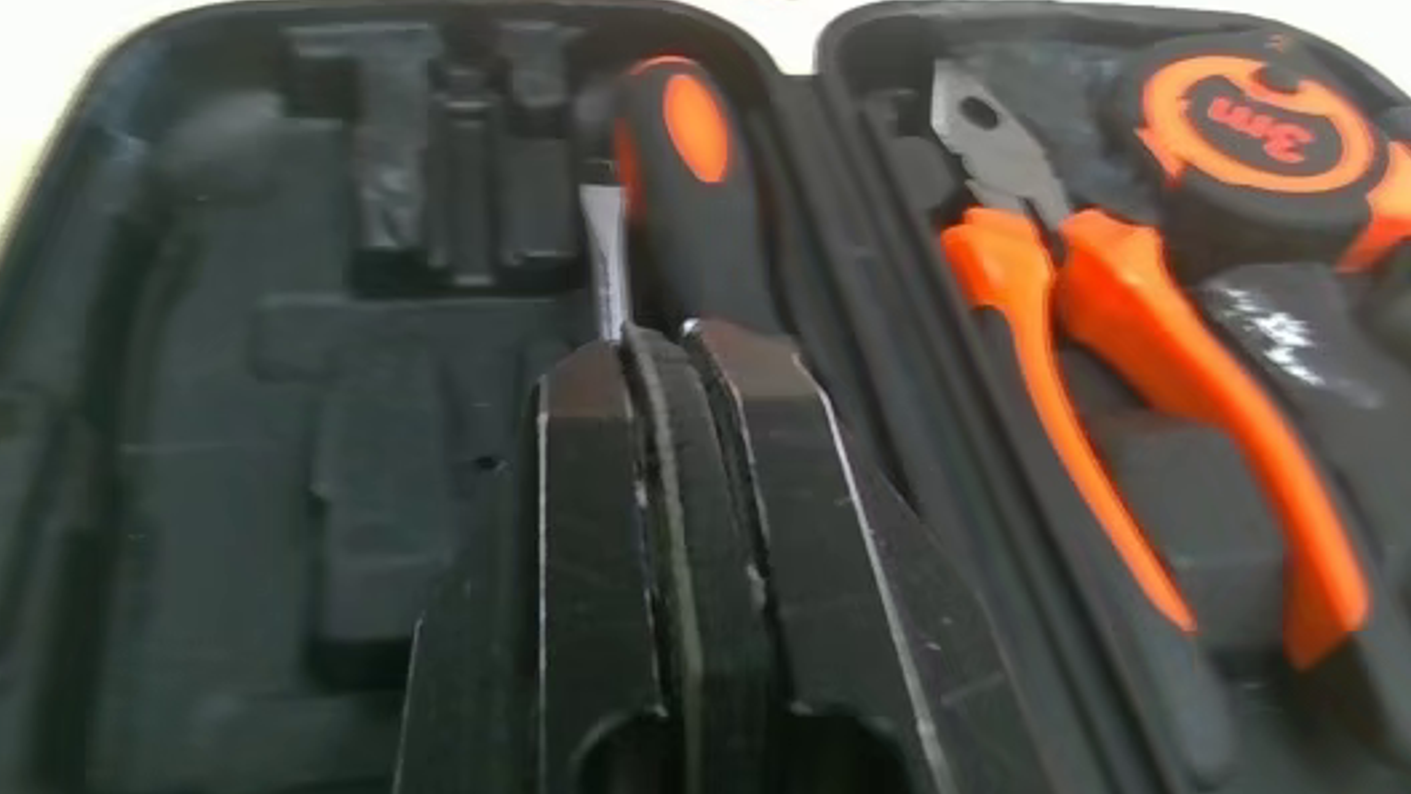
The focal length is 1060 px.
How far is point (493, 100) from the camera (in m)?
0.230
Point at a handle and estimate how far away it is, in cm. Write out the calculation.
Position in the image: (685, 164)
Edges: (637, 215), (754, 186)
Size in pixels = √((754 − 637)² + (215 − 186)²) = 121 px
True size ≈ 2.3 cm
Depth = focal length × true size / size in pixels = 1060 × 2.3 / 121 = 20.1 cm
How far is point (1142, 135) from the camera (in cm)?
22.4
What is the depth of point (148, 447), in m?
0.172
